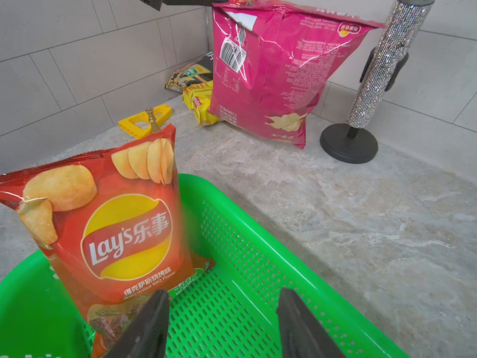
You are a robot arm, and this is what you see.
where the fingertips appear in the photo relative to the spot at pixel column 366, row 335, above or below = Above
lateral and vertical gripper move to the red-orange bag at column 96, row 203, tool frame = Left by 0.116 m and down by 0.024 m
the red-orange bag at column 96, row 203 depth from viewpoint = 0.199 m
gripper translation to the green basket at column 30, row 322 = Left by 0.203 m, down by 0.146 m and forward by 0.076 m
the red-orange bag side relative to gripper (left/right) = Left
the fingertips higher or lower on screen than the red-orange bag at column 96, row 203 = Lower
